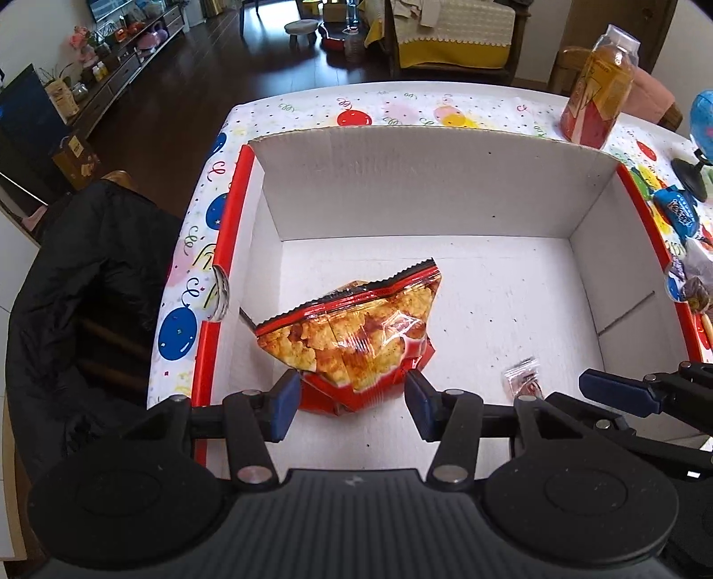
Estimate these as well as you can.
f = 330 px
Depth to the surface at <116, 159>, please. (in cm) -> Roughly 152.1 cm from the viewpoint.
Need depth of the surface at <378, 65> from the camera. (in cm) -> About 178.6 cm.
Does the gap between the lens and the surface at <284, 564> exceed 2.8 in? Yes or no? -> No
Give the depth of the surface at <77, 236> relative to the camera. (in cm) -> That's 29.3 cm.
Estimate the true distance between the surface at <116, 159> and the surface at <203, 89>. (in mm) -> That's roughly 769 mm.
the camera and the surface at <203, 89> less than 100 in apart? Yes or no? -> Yes
